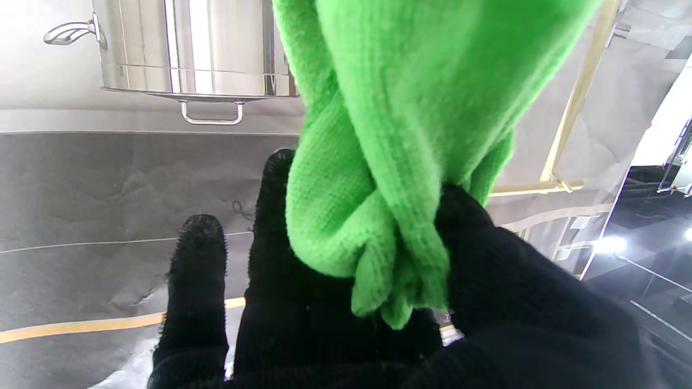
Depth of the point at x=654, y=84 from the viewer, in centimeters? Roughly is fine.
90 cm or so.
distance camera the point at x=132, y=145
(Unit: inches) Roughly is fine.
It's about 17 in away.
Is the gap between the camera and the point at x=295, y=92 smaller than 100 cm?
Yep.
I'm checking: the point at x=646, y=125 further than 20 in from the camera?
Yep.
